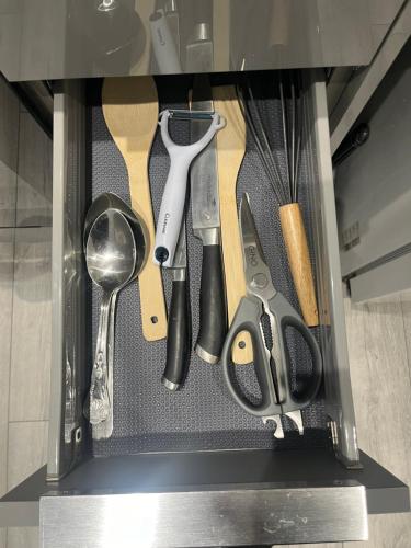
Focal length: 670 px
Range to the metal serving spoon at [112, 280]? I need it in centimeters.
61.6 centimeters
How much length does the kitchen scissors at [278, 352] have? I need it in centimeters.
21.5 centimeters
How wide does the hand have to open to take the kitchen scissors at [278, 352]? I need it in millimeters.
77 millimeters
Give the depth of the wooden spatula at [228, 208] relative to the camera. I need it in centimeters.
63.0 centimeters
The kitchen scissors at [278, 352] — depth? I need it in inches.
23.3 inches
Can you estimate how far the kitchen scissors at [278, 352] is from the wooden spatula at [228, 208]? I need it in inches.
5.6 inches
